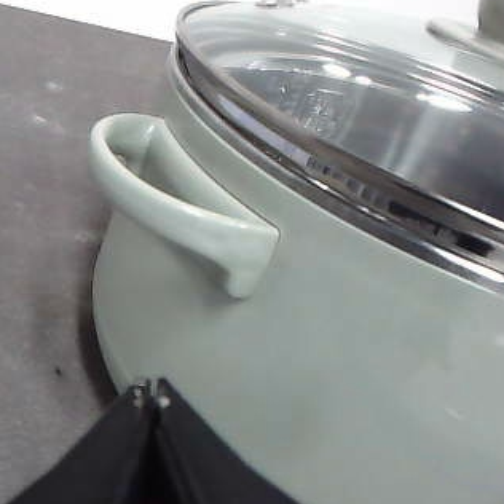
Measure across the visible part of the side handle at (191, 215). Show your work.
Real size ≈ 7.5 cm
Endpoints: (96, 123), (259, 281)
Apparent size = √((259 - 96)² + (281 - 123)²) = 227 px
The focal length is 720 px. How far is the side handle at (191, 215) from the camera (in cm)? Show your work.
Depth = focal length × real size / apparent size = 720 × 7.5 / 227 = 23.8 cm
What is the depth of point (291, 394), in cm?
22.0
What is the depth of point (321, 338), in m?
0.208
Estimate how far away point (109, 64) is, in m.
0.659
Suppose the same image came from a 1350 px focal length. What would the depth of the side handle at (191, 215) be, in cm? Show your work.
Depth = focal length × real size / apparent size = 1350 × 7.5 / 227 = 44.6 cm
